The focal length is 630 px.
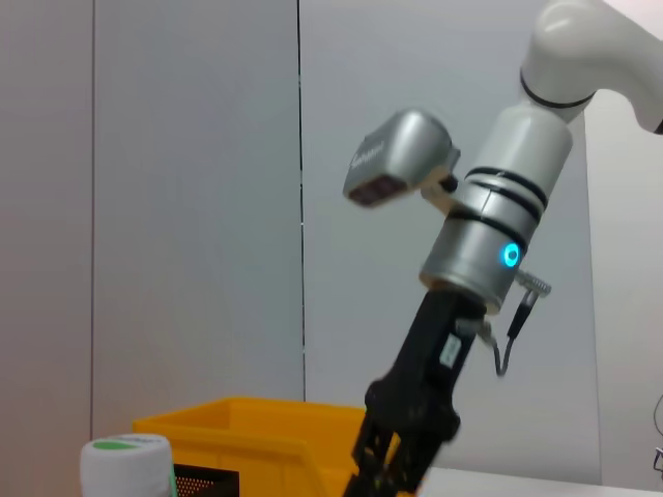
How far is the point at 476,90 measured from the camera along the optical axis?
2.836 feet

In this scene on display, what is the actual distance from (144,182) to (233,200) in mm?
156

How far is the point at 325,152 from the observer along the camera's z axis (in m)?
0.95

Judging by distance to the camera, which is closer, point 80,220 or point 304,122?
point 80,220

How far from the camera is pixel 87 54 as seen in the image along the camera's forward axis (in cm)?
61.0

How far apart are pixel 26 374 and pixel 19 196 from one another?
149 millimetres

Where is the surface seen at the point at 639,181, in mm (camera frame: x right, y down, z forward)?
(981, -218, 1986)

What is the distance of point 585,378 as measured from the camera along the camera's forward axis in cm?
78.5

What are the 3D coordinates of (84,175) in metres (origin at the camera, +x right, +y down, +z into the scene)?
(-0.225, -0.071, 0.596)

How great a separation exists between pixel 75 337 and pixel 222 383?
0.23 meters

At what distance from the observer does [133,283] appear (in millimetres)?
640

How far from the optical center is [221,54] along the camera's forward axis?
800 mm

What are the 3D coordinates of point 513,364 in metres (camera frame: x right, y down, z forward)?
(0.244, 0.147, 0.822)

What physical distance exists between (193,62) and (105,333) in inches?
13.36

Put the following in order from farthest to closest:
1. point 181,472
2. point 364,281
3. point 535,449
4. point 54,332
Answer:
point 364,281
point 535,449
point 54,332
point 181,472

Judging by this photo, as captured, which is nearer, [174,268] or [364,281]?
[174,268]

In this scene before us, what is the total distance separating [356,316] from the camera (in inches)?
35.90

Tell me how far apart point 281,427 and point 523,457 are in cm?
35.3

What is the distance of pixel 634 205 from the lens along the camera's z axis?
1.99 metres

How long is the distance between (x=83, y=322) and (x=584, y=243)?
59.3 cm

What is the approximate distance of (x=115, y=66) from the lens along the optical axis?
2.100ft

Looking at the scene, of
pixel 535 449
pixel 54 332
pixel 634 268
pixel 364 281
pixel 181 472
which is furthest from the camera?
pixel 634 268
